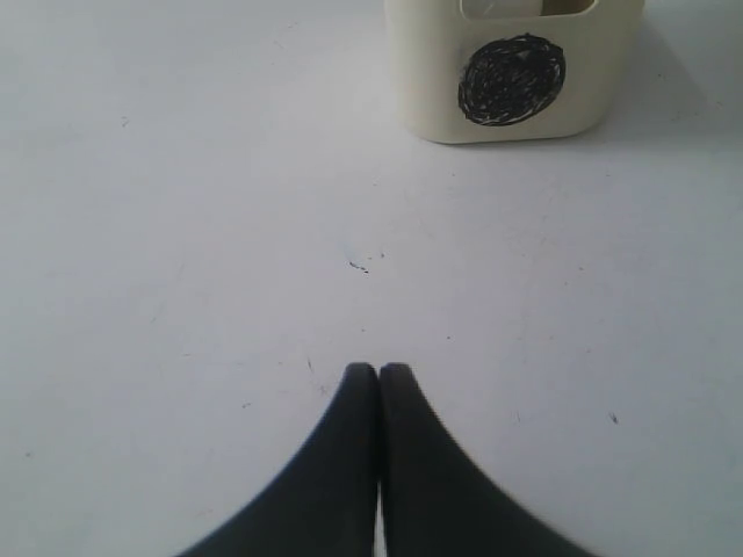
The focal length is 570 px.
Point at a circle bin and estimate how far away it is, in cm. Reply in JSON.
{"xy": [511, 80], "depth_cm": 35.5}
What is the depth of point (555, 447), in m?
0.24
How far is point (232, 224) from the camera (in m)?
0.36
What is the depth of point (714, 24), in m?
0.53
